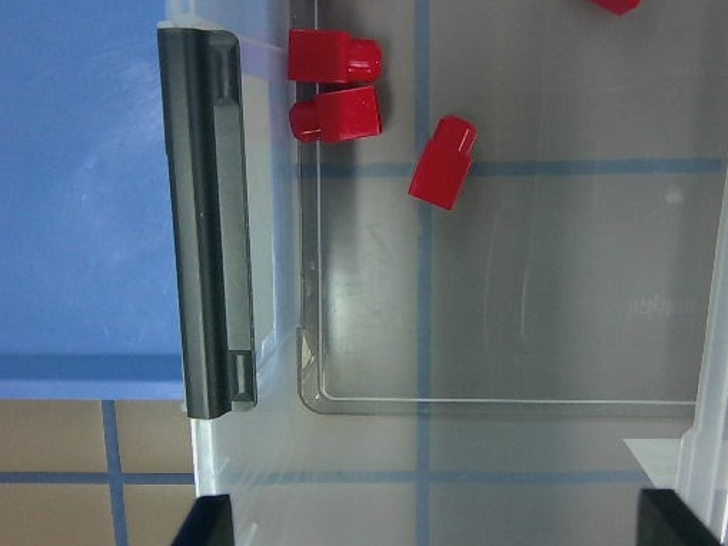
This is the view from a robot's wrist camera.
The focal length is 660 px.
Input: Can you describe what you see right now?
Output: I'm looking down into a clear plastic bin with a dark latch on its side and a few small red pieces inside, with a flat blue surface to the left and tan tiles with blue lines below.
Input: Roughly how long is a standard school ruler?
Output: About 30 centimetres, or 12 inches.
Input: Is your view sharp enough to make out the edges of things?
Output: Yes, most edges are clear, though the view through the plastic is a bit hazy and has some soft reflections.
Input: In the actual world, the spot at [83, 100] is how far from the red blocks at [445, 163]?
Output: 25 centimeters
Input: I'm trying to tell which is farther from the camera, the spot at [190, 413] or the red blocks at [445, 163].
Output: The red blocks at [445, 163]
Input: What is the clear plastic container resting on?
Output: It is resting on a tan surface marked with a grid of blue lines, like a tiled floor.
